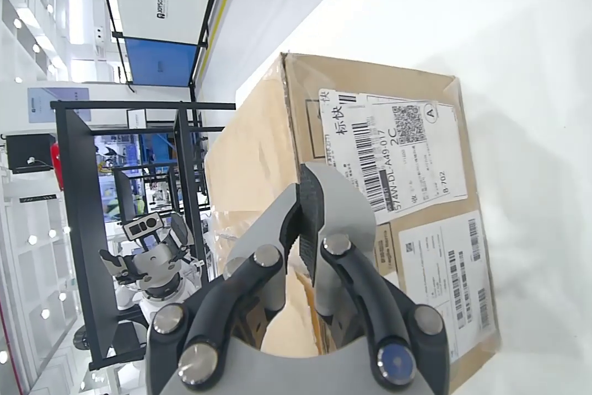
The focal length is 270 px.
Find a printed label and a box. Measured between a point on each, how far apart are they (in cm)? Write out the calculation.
Printed label: at (444, 261), depth: about 19.2 cm
Box: at (392, 128), depth: about 18.0 cm
Difference across the image: about 10.3 cm
Depth difference = 19.2 - 18.0 = 1.2 cm
Distance = sqrt(difference across the image^2 + depth difference^2) = sqrt(10.3^2 + 1.2^2) = 10.4 cm
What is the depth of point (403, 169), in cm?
18.1
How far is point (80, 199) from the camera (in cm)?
79.3
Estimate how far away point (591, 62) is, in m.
0.146
